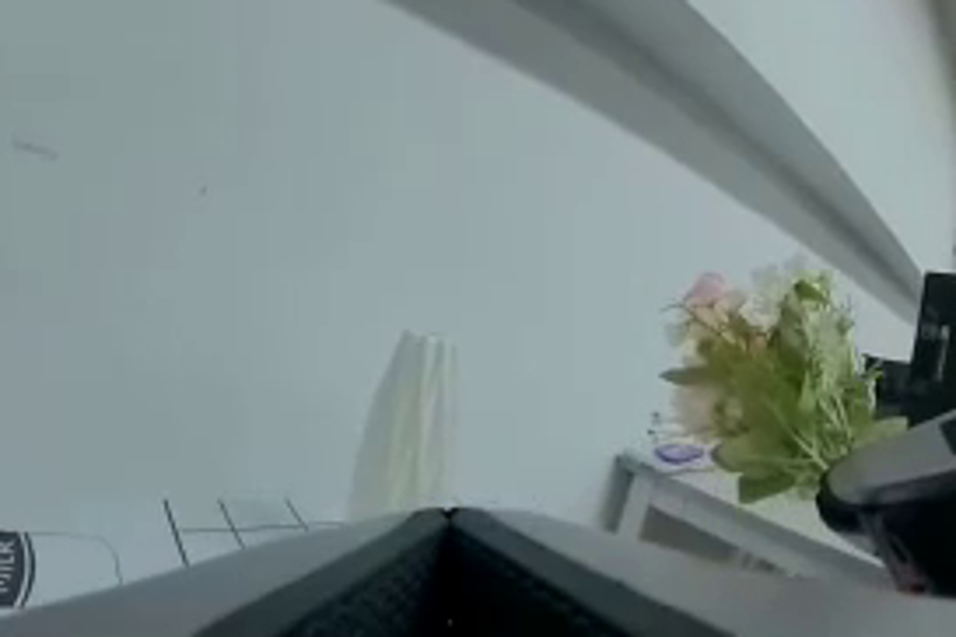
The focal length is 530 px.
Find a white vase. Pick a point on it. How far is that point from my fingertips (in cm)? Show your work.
Where the fingertips would meet: at (488, 500), depth ≈ 11.0 cm
White vase: at (404, 467), depth ≈ 35.3 cm
Ahead = object depth − fingertip depth = 35.3 − 11.0 = 24.3 cm
Right of the fingertips ≈ -4.1 cm
Down from the fingertips ≈ 9.3 cm
Straight-line distance = √(ahead² + right² + down²) = √(24.3² + (-4.1)² + 9.3²) = 26.3 cm
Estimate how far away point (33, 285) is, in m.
0.433
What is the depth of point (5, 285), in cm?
41.8
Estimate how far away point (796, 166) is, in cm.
120.5
